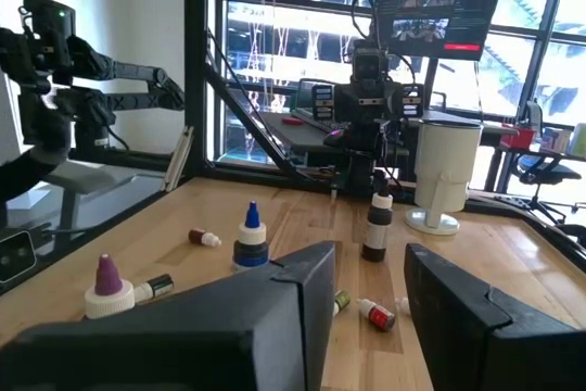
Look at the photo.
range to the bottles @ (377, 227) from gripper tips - 0.39 metres
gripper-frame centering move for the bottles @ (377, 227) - right 0.04 metres, down 0.16 metres
